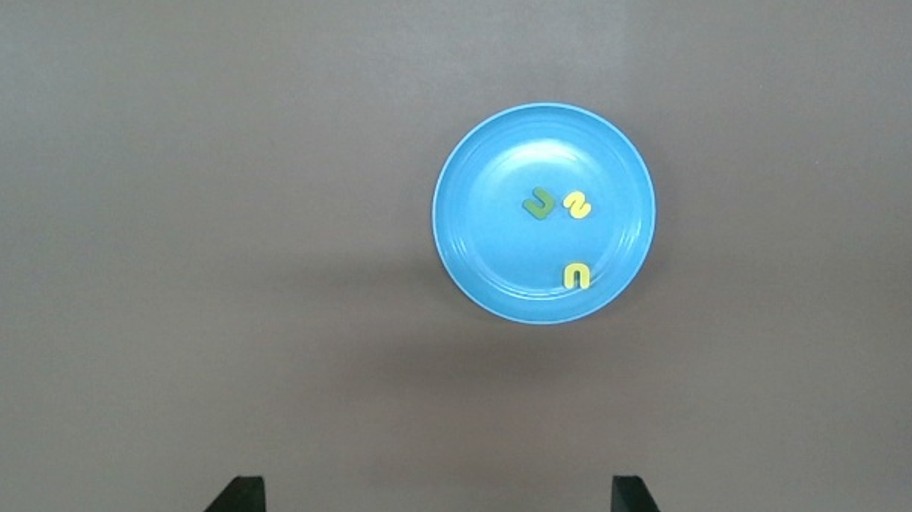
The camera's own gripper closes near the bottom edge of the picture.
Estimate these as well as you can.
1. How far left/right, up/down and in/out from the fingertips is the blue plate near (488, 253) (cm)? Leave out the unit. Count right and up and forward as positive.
+2.0, +4.1, +38.8
